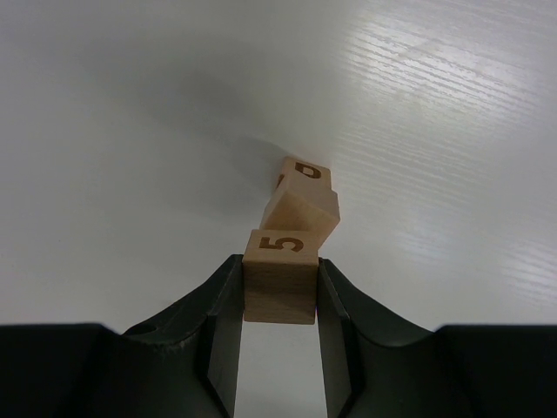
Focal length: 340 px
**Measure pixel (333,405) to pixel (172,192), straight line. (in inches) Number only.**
6.9

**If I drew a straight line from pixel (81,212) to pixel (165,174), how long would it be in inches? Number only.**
2.9

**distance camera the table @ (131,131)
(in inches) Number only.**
8.3

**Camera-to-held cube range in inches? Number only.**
5.3

